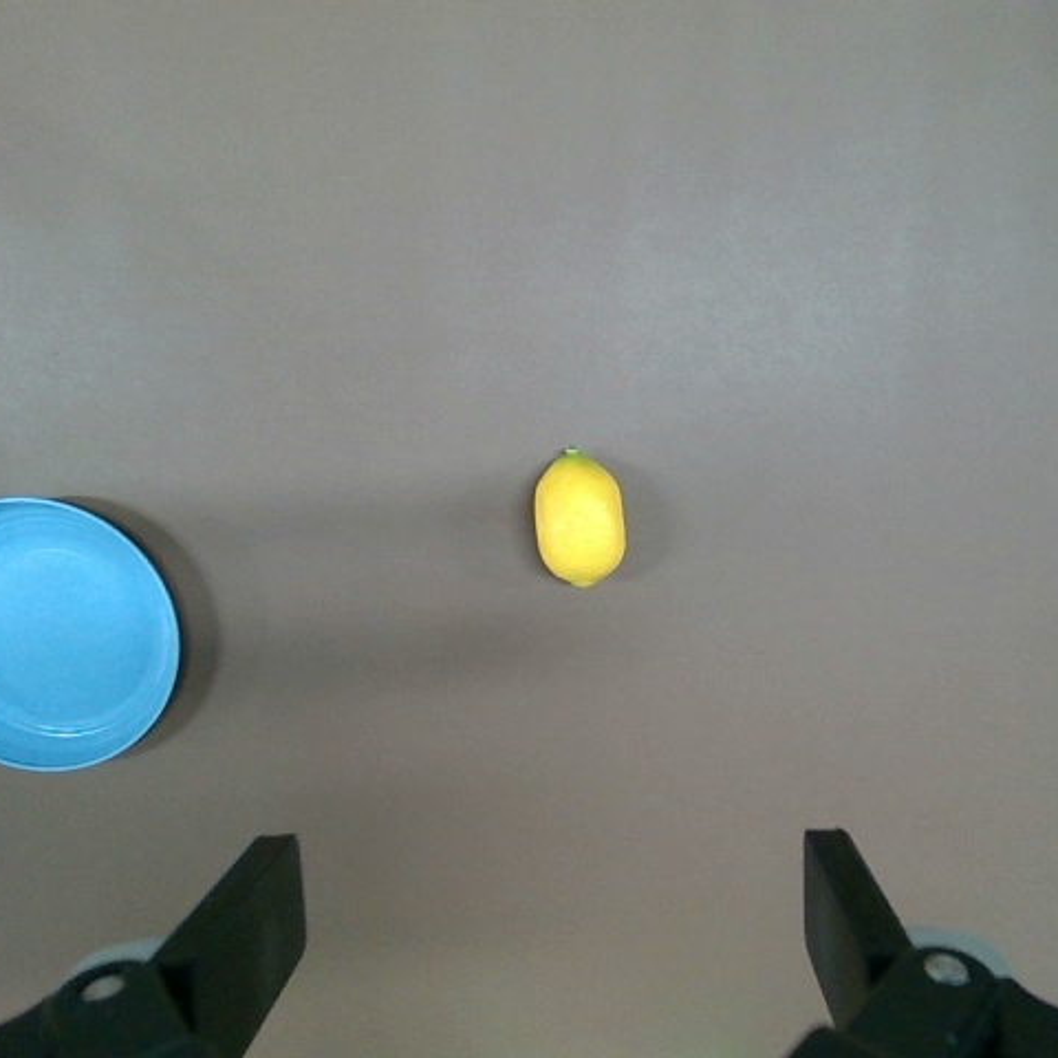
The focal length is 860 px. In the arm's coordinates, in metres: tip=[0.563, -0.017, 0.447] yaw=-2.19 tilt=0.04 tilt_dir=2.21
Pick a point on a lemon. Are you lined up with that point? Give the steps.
Lemon: at (578, 512)
Going straight down, the gripper lands at: (595, 535)
Error right in the picture ≈ -0.010 m
Error up in the picture ≈ 0.015 m
Picture right, in the arm's axes = (cos(yaw), sin(yaw)) = (cos(-2.19), sin(-2.19)) = (-0.580, -0.814)
Picture up, in the arm's axes = (-sin(yaw), cos(yaw)) = (0.814, -0.580)
Move = error right × picture right + error up × picture up = -0.010 × (-0.580, -0.814) + 0.015 × (0.814, -0.580) = (0.018, -0.001) m
Target = tip + move = (0.563, -0.017) + (0.018, -0.001) = (0.581, -0.018) m
Distance to move = √(0.018² + (-0.001)²) = 0.018 m
Lined up (within 0.02 m)? 0.018 < 0.02, so yes
